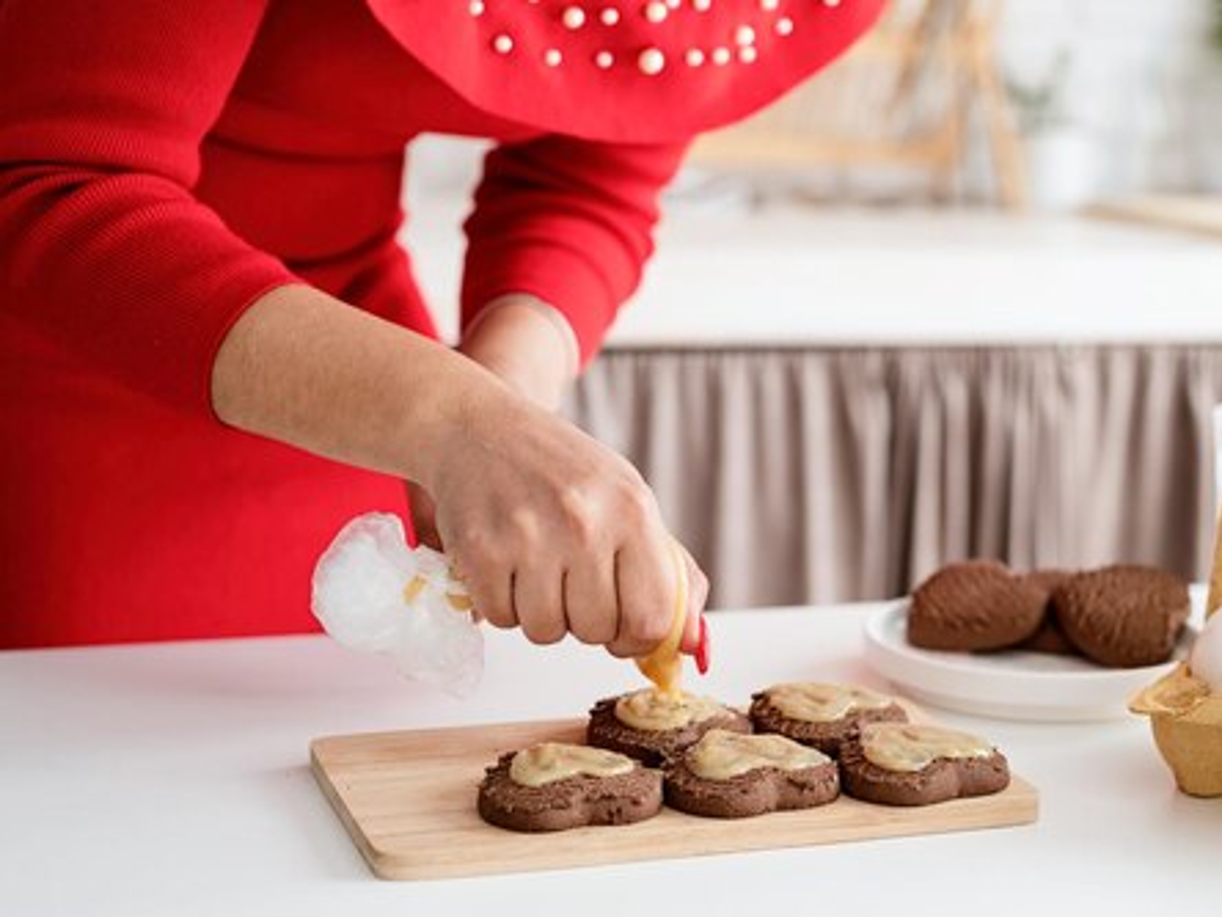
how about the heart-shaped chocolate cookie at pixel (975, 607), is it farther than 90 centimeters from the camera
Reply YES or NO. YES
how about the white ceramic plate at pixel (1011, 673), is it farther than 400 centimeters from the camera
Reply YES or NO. NO
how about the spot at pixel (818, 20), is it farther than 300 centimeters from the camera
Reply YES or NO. NO
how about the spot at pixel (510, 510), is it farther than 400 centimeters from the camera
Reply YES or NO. NO
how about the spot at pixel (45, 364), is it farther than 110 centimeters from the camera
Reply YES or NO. YES
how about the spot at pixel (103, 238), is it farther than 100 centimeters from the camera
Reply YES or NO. YES
